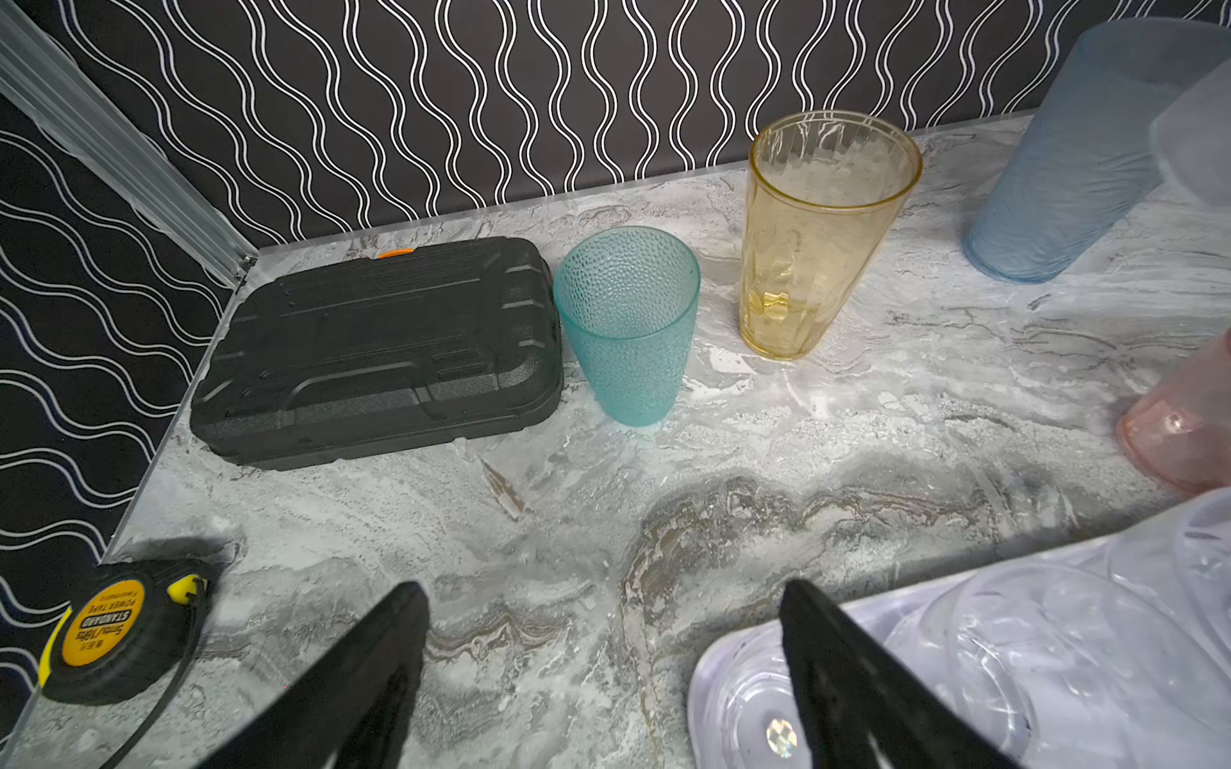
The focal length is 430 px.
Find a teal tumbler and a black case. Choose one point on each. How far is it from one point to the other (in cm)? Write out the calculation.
Teal tumbler: at (630, 273), depth ≈ 26.5 cm
Black case: at (374, 356), depth ≈ 28.8 cm
Gap in the image plane ≈ 17.6 cm
Depth gap = 28.8 - 26.5 = 2.3 cm
Distance = sqrt(gap in the image plane^2 + depth gap^2) = sqrt(17.6^2 + 2.3^2) = 17.7 cm
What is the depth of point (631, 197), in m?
0.451
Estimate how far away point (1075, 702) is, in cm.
18.1
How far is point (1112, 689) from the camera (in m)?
0.165
